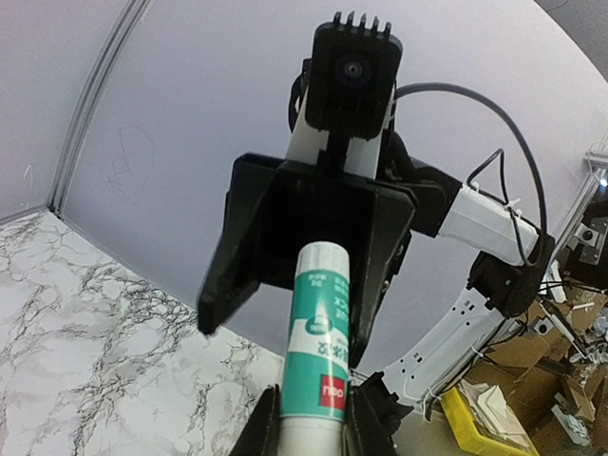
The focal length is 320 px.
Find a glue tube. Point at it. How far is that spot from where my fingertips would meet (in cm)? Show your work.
Where the fingertips would meet: pixel (313, 401), depth ≈ 9.3 cm
Glue tube: pixel (315, 374), depth ≈ 8.1 cm
Ahead = object depth - fingertip depth = 8.1 - 9.3 = -1.2 cm
Right of the fingertips ≈ 0.1 cm
Down from the fingertips ≈ -1.5 cm
Total distance = sqrt(ahead^2 + right^2 + down^2) = sqrt((-1.2)^2 + 0.1^2 + (-1.5)^2) = 1.9 cm
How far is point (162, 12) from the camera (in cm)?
49.1
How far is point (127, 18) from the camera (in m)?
0.473
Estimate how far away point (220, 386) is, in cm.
45.4
